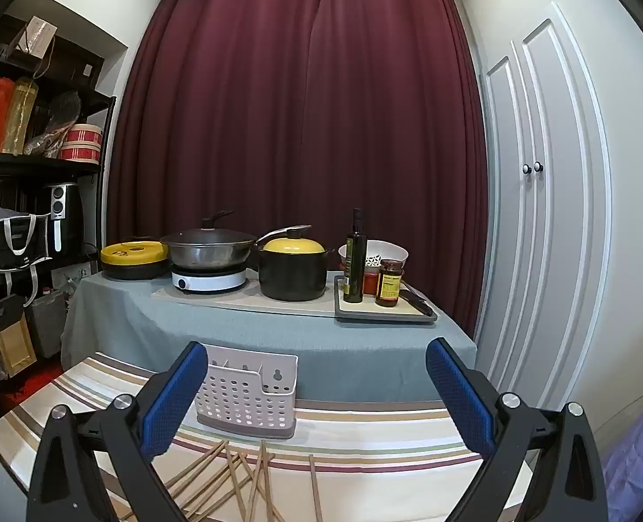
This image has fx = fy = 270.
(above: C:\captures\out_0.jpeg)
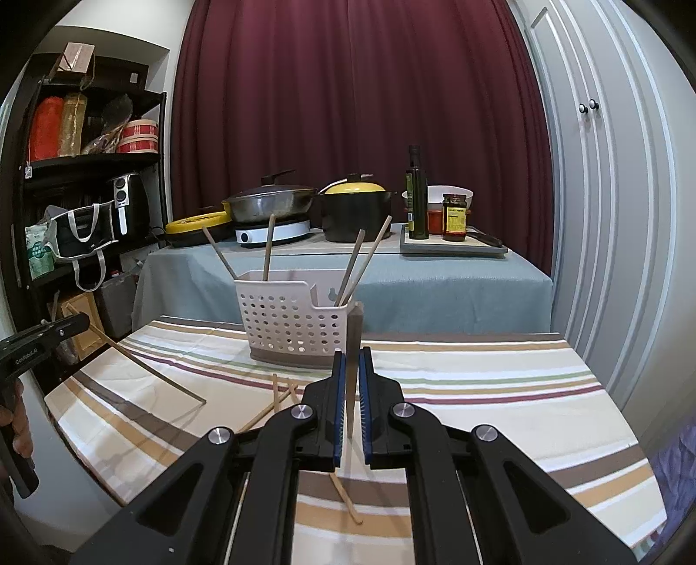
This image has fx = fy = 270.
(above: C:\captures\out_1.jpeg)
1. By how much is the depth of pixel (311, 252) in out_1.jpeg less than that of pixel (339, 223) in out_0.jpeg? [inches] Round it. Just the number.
16
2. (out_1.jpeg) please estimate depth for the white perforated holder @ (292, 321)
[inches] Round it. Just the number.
15
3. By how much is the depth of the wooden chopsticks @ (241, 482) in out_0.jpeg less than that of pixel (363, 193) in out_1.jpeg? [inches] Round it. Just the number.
16
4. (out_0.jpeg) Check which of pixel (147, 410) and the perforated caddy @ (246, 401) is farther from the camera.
perforated caddy @ (246, 401)
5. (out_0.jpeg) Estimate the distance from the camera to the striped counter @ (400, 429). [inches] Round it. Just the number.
17
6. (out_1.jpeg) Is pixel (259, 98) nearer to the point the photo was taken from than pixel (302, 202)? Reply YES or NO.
NO
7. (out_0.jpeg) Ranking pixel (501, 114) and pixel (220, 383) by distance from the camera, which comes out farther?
pixel (501, 114)
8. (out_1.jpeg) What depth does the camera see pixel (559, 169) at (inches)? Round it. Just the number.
29
